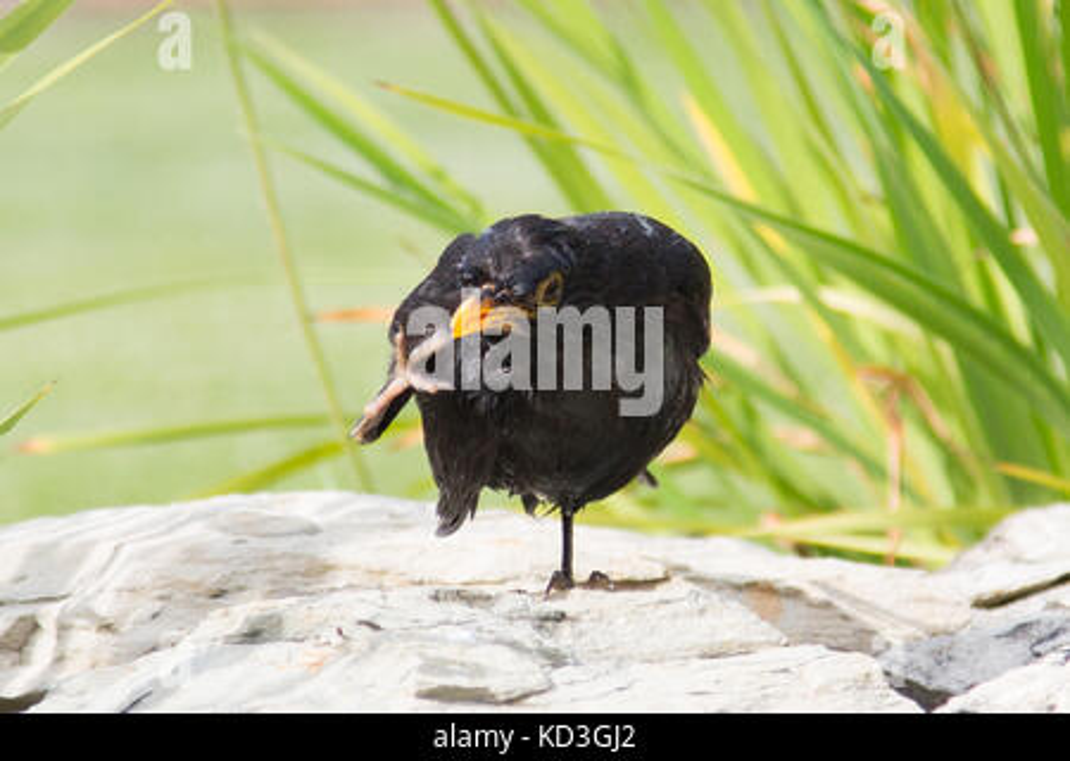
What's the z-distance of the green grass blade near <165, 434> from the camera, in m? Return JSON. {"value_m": 0.956}
